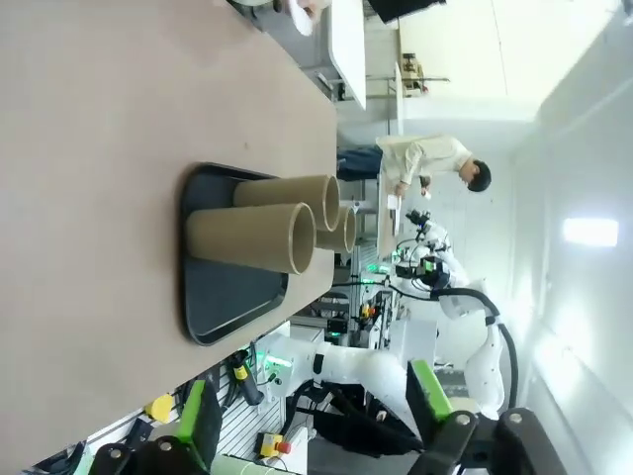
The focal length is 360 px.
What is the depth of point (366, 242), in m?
2.723
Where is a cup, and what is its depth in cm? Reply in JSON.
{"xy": [271, 237], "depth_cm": 40.0}
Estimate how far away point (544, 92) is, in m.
3.188
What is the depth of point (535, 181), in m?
3.628
